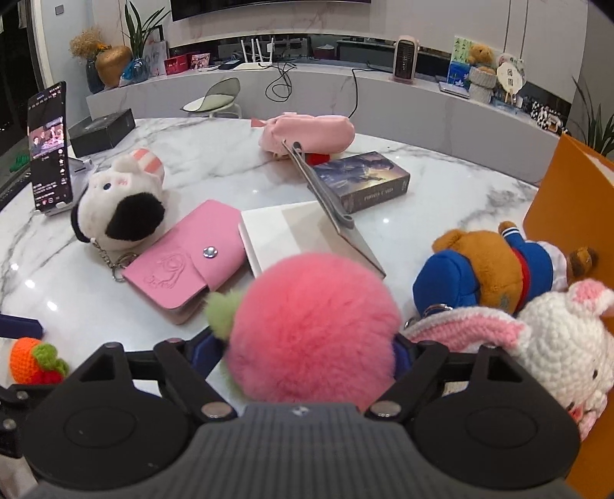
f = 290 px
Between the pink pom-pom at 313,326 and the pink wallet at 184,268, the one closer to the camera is the pink pom-pom.
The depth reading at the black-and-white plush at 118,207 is 18.6 cm.
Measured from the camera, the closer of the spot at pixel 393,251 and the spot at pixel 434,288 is the spot at pixel 434,288.
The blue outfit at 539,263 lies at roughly 14.4 cm from the camera.
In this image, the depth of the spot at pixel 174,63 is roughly 145.5 cm.
